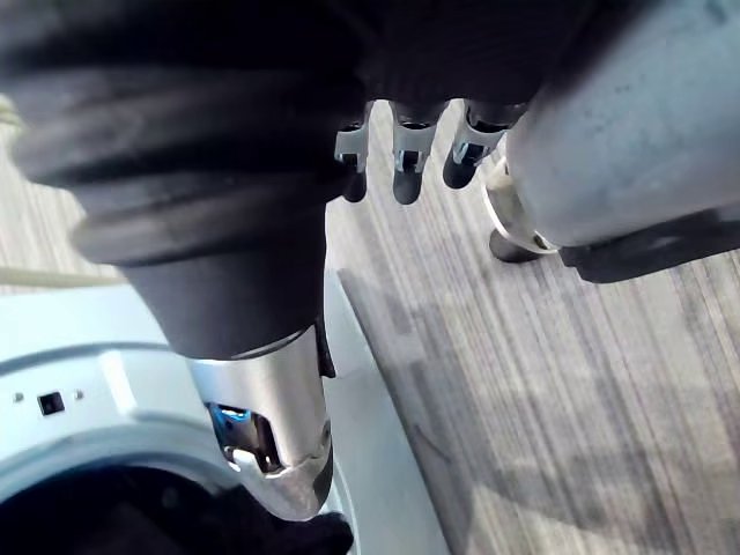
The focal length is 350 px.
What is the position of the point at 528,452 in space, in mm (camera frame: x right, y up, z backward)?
(227, -218, -468)

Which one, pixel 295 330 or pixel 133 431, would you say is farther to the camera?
pixel 133 431

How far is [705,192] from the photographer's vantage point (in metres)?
0.078

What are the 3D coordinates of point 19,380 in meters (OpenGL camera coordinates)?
(-0.251, -0.067, -0.253)

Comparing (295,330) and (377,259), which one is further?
(377,259)

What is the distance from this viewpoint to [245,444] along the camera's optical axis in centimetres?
8.0

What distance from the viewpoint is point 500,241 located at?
0.446 m

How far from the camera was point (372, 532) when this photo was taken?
0.441 metres

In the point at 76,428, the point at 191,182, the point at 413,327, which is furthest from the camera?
the point at 413,327

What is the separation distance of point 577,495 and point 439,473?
7.17 inches

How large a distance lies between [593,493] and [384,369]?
313mm

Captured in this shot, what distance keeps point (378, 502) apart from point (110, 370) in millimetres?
364

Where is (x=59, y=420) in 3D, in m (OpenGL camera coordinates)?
(-0.227, -0.098, -0.261)

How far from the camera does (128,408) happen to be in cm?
29.8

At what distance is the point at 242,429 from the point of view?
78mm

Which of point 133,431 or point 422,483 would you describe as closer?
point 133,431

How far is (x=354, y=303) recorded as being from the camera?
58.2cm

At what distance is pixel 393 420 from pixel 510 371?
196mm

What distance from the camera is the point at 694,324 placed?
1.218 ft

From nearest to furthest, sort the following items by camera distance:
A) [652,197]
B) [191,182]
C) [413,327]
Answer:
[191,182]
[652,197]
[413,327]

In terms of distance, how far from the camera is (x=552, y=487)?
459 mm

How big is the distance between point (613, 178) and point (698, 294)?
404mm

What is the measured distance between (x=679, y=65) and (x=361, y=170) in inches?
3.98
